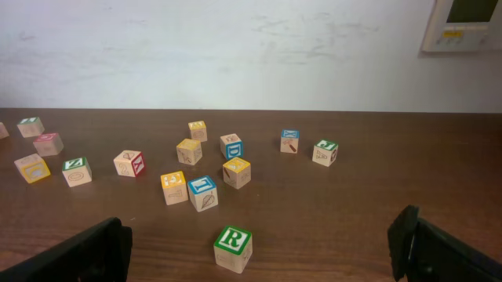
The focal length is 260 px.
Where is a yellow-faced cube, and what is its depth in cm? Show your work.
Pixel: (30, 164)
Endpoints: (27, 155), (37, 179)
Apparent span = sqrt((37 - 27)^2 + (179 - 155)^2) = 26 px
True span ≈ 4.1 cm
Depth = focal length * true span / apparent span = 260 * 4.1 / 26 = 41.0 cm
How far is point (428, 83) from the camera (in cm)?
57.6
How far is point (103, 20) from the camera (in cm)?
54.7
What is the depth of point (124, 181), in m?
0.394
